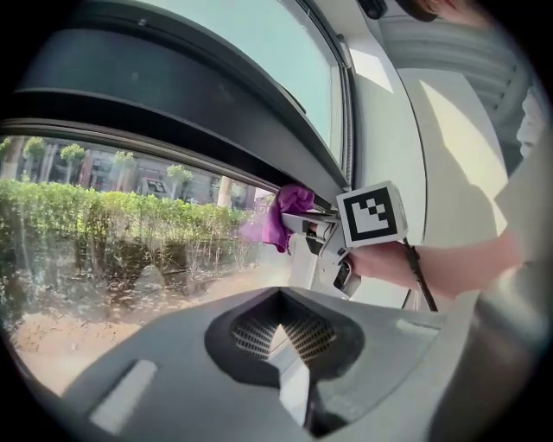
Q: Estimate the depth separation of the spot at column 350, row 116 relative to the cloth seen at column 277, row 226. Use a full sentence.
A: The depth gap between the cloth seen at column 277, row 226 and the farther spot at column 350, row 116 is 0.180 m.
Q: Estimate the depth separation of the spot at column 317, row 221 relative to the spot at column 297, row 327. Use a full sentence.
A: The depth gap between the spot at column 297, row 327 and the farther spot at column 317, row 221 is 0.119 m.
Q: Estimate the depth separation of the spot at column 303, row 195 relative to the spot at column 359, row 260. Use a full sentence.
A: The depth gap between the spot at column 359, row 260 and the farther spot at column 303, row 195 is 0.073 m.
